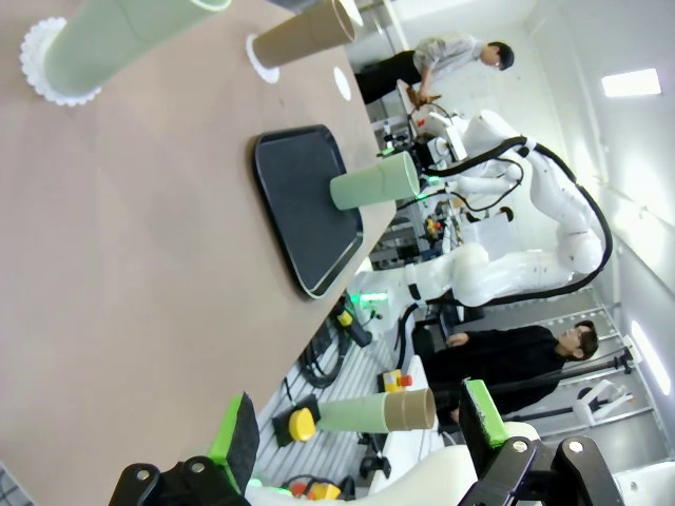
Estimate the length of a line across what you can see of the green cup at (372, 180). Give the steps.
Physical size ≈ 6.7 cm
Opposite edges: (369, 168), (378, 203)
Size in the image = √((378 − 369)² + (203 − 168)²) = 36 px
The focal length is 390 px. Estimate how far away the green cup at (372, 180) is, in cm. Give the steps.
Depth = focal length × physical size / size in the image = 390 × 6.7 / 36 = 72.6 cm
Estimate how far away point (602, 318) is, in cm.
365.2
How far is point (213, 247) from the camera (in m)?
0.41
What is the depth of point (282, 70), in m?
0.66
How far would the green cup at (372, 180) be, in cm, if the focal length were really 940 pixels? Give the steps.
Depth = focal length × physical size / size in the image = 940 × 6.7 / 36 = 174.9 cm
